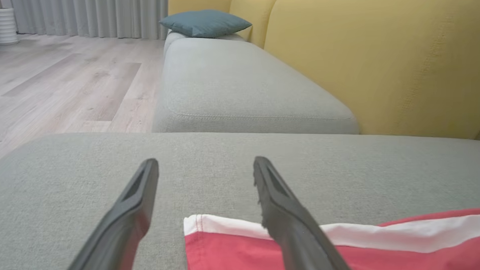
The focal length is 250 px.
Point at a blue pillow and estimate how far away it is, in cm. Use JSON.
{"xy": [205, 22], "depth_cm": 156.6}
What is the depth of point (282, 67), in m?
0.989
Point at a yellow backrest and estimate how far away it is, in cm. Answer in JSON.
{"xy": [386, 52], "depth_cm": 63.2}
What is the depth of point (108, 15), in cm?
328.1
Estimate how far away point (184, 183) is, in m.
0.314
